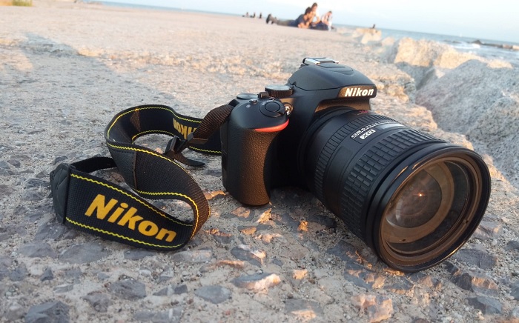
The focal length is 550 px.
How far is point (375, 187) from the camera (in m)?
0.311
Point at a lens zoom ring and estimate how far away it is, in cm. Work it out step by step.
Position in the image: (372, 172)
Opposite edges: (342, 219), (408, 129)
Span in the image = √((408 − 342)² + (219 − 129)²) = 112 px
Physical span ≈ 6.5 cm
Depth = focal length × physical span / span in the image = 550 × 6.5 / 112 = 31.9 cm
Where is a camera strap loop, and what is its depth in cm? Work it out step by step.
Position in the image: (142, 177)
Opposite edges: (73, 226), (231, 109)
Span in the image = √((231 − 73)² + (226 − 109)²) = 197 px
Physical span ≈ 12.8 cm
Depth = focal length × physical span / span in the image = 550 × 12.8 / 197 = 35.7 cm
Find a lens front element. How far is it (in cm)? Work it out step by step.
Position in the image: (428, 212)
Opposite edges: (392, 258), (465, 162)
Span in the image = √((465 − 392)² + (258 − 162)²) = 121 px
Physical span ≈ 7.5 cm
Depth = focal length × physical span / span in the image = 550 × 7.5 / 121 = 34.1 cm
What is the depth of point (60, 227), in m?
0.353
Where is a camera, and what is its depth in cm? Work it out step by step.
Position in the image: (356, 164)
Opposite edges: (229, 102), (478, 222)
Span in the image = √((478 − 229)² + (222 − 102)²) = 276 px
Physical span ≈ 17.4 cm
Depth = focal length × physical span / span in the image = 550 × 17.4 / 276 = 34.7 cm
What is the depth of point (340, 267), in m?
0.347
